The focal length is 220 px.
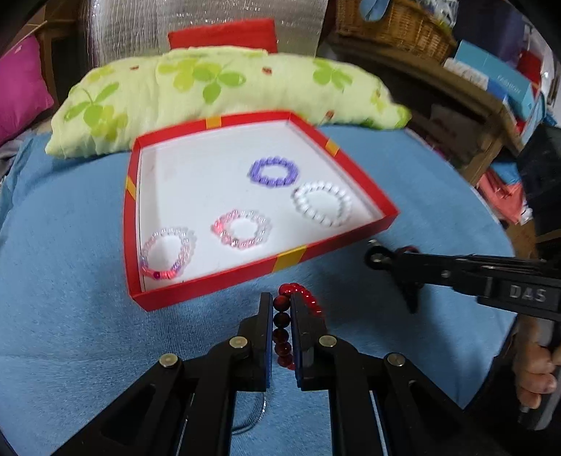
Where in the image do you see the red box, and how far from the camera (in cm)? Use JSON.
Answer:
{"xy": [351, 165], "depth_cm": 27.5}

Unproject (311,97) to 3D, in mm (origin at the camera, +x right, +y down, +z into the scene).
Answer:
(56, -241, 360)

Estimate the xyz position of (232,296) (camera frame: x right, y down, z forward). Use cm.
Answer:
(-3.9, 5.5, 17.0)

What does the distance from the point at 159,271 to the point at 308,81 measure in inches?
15.33

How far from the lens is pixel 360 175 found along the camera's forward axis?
0.867 ft

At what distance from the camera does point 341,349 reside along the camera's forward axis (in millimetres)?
71

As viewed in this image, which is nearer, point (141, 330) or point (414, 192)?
point (141, 330)

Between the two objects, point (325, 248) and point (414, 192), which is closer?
point (325, 248)

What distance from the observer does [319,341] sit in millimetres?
75

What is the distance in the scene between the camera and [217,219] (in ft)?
0.711

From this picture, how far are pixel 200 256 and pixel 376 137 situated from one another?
17.32 inches

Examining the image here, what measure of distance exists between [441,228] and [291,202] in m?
0.228

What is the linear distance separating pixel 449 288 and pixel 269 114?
374 mm

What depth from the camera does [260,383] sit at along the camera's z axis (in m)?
0.065

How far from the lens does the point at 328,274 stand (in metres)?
0.195

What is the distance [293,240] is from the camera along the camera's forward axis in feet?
0.696

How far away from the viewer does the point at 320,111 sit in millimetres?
383

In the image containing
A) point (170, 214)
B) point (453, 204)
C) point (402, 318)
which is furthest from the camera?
point (453, 204)
